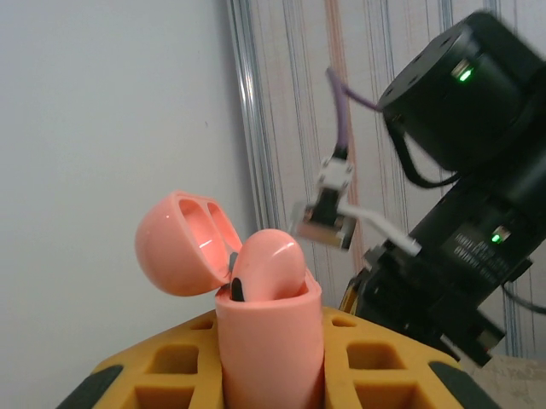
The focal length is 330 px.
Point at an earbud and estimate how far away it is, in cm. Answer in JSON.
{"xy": [270, 267], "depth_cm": 6.4}
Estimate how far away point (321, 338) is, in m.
0.062
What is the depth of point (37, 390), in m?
0.526
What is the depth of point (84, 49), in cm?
59.4
